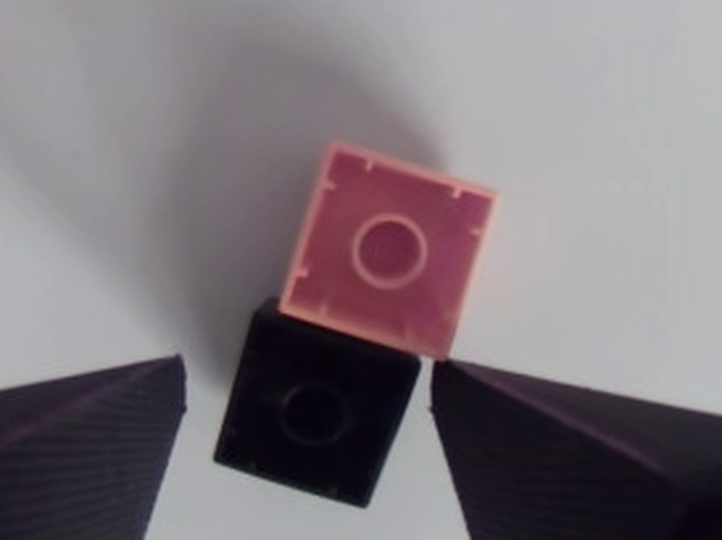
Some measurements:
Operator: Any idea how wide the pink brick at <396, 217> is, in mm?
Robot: 31 mm
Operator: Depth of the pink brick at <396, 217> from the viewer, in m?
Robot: 0.106 m
